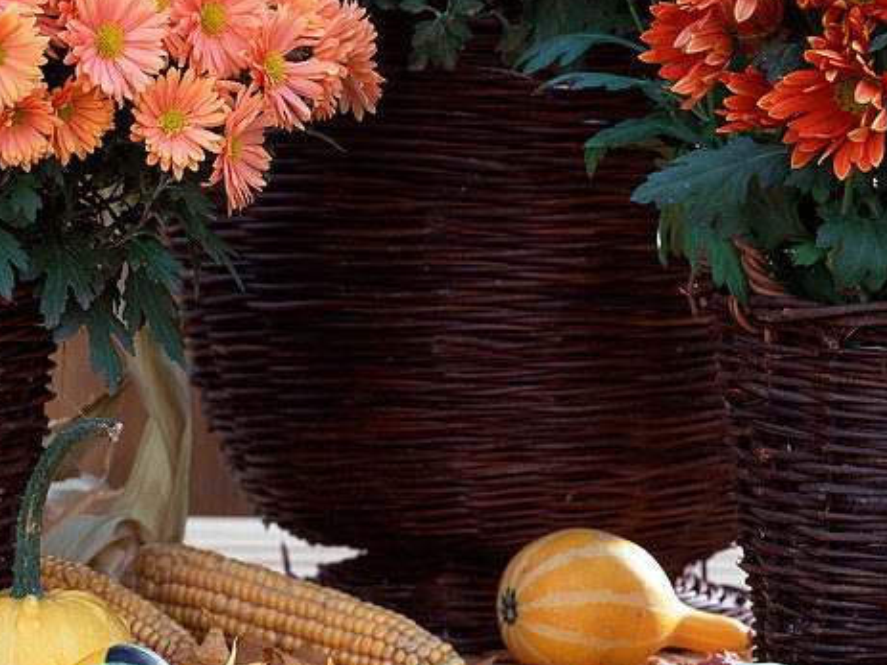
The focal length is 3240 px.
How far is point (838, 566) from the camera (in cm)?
125.5
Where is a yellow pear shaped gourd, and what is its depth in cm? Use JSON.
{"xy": [8, 627], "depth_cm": 123.5}
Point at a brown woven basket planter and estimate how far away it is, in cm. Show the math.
Pixel: (456, 345)
Endpoints: (309, 142), (673, 570)
Apparent size = √((673 − 309)² + (570 − 142)²) = 562 px
True size ≈ 25.1 cm
Depth = focal length × true size ÷ apparent size = 3240 × 25.1 ÷ 562 = 144.7 cm
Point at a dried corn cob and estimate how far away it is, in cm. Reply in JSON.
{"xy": [288, 616], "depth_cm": 136.5}
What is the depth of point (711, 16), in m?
1.22
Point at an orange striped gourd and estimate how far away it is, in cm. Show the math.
Pixel: (598, 606)
Endpoints: (499, 591), (748, 633)
Apparent size = √((748 − 499)² + (633 − 591)²) = 253 px
True size ≈ 10.7 cm
Depth = focal length × true size ÷ apparent size = 3240 × 10.7 ÷ 253 = 137.0 cm
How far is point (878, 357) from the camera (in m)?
1.23
